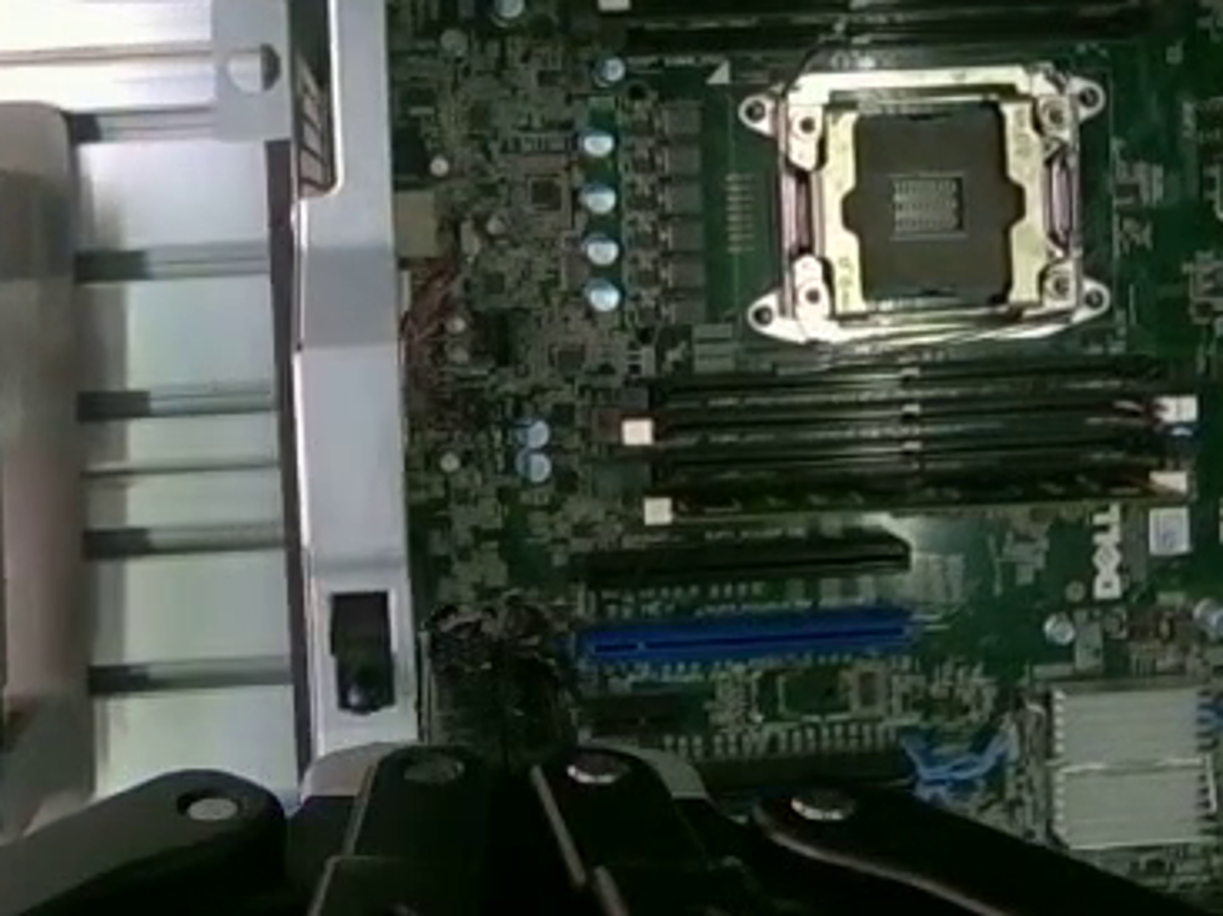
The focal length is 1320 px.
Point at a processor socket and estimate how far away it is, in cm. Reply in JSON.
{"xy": [933, 182], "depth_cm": 36.0}
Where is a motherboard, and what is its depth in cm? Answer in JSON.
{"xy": [910, 289], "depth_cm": 36.1}
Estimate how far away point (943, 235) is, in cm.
36.1
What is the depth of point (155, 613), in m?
0.380
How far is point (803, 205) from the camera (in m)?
0.359
